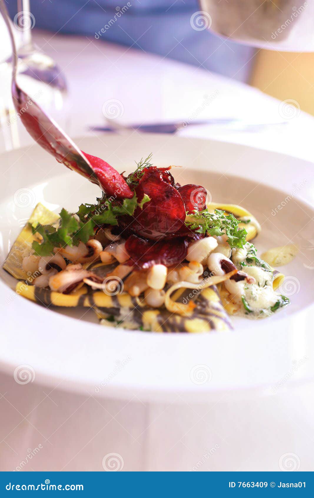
Query: please estimate depth for the dill sprig seen at (139, 170)
(in metres)
Result: About 0.413 m from the camera.
Query: How far is the dill sprig seen at (139, 170) from the blurred cutlery on table seen at (182, 125)? (in metres)
Result: Roughly 0.210 m.
Query: Determine whether the sliced beetroot seen at (157, 207) or the blurred cutlery on table seen at (182, 125) is closer to the camera.
Result: The sliced beetroot is nearer.
